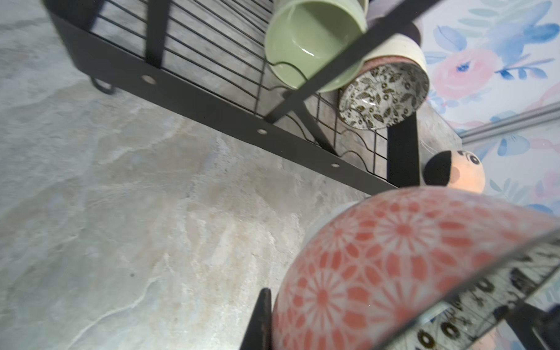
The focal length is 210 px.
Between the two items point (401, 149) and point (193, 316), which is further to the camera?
point (401, 149)

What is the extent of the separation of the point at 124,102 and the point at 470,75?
69.5 centimetres

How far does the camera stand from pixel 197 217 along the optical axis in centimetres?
20.8

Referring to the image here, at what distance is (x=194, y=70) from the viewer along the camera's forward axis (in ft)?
0.765

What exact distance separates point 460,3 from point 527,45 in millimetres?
181

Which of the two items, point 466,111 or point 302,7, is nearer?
point 302,7

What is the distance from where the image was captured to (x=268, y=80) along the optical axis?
284 millimetres

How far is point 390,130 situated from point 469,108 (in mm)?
411

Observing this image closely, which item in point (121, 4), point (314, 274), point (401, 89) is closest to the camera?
point (314, 274)

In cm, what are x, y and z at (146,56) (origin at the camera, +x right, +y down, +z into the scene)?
(-9.0, -7.5, 14.3)

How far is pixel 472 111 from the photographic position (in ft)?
1.933

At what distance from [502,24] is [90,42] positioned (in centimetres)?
64.4

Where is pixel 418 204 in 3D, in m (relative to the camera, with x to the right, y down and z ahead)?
(0.042, 0.009, 0.062)

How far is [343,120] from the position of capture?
34.5 cm

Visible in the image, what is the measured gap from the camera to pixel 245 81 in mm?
265

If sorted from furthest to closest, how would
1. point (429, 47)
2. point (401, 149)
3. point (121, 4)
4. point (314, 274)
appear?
point (429, 47) → point (401, 149) → point (121, 4) → point (314, 274)

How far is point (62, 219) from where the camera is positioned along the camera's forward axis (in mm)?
159

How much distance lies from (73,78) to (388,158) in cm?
40.5

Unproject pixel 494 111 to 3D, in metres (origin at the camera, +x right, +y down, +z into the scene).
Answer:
(0.595, -0.163, 0.575)

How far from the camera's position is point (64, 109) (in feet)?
0.561

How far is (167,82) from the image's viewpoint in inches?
6.21

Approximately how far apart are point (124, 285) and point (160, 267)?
0.089ft

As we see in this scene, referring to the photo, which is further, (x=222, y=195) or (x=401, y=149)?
(x=401, y=149)
